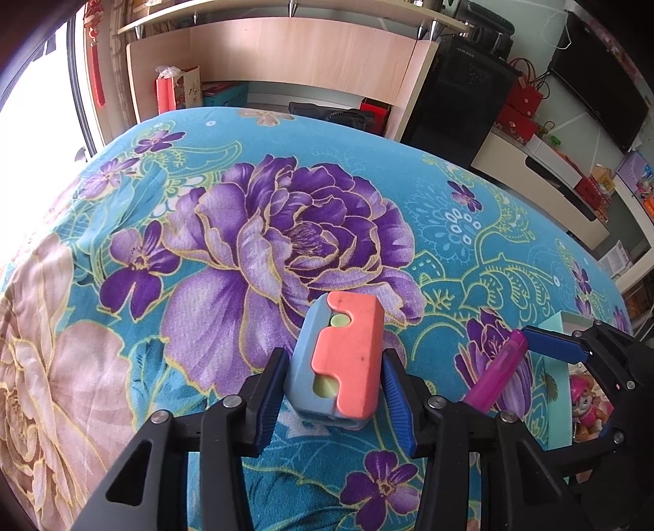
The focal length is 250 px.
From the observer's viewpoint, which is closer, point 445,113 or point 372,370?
point 372,370

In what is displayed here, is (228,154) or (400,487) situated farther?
(228,154)

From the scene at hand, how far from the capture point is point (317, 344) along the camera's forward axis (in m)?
0.11

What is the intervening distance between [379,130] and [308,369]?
1.31m

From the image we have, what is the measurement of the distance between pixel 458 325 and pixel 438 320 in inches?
0.71

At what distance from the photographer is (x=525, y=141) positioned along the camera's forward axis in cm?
90.9

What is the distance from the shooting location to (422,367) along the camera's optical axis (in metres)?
0.14

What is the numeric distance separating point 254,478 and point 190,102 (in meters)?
1.37

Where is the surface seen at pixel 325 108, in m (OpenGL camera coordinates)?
(-0.027, 0.812, -0.919)

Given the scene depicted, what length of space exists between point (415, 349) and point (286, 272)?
0.09 meters

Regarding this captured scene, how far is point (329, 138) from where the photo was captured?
252 mm

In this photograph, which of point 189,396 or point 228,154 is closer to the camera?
point 189,396

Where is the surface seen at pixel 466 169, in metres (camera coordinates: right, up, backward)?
(0.679, 0.596, -1.028)

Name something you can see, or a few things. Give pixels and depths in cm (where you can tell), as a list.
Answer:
- lighter [499, 372]: 12.5 cm
- red carton [168, 94]
- wooden desk [286, 53]
- flowered cloth [450, 229]: 20.7 cm

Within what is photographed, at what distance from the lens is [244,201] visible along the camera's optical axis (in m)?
0.18

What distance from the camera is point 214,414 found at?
0.07 meters

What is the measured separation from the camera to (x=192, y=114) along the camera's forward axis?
0.818 ft

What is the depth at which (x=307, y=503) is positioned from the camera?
0.09 meters
